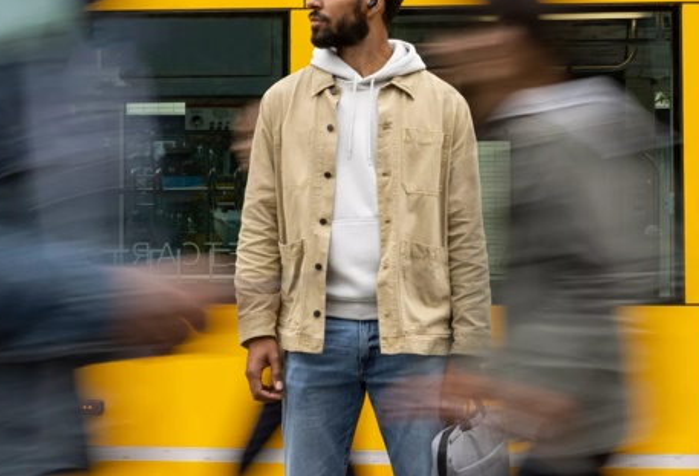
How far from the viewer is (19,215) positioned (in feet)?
4.25

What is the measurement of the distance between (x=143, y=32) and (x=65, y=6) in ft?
8.24

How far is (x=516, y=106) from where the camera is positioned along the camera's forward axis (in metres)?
2.60

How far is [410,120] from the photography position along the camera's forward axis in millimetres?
2456

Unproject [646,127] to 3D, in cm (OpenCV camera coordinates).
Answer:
(99, -37, 355)

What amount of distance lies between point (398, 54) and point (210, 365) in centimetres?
154

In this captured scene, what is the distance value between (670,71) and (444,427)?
1.75m

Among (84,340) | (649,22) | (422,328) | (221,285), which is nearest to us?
(84,340)

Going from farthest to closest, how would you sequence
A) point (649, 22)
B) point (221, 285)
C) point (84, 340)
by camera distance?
point (649, 22) → point (221, 285) → point (84, 340)

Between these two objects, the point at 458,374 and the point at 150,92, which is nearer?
the point at 458,374

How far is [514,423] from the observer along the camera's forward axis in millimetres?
2477

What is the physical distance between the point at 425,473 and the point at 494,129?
0.89m

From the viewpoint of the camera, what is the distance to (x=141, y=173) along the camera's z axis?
370 centimetres

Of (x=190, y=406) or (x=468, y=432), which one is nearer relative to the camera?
(x=468, y=432)

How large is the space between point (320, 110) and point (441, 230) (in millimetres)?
397

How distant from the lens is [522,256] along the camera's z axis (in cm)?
247

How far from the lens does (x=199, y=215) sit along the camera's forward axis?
12.2 ft

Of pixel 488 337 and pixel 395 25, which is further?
pixel 395 25

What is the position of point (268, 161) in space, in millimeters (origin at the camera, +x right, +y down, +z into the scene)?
(-193, -182, 2551)

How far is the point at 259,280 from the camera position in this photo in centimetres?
250

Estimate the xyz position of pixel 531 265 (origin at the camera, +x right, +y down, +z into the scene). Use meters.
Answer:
(0.42, 0.06, 2.46)

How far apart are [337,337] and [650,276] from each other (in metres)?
1.57

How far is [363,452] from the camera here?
3672mm
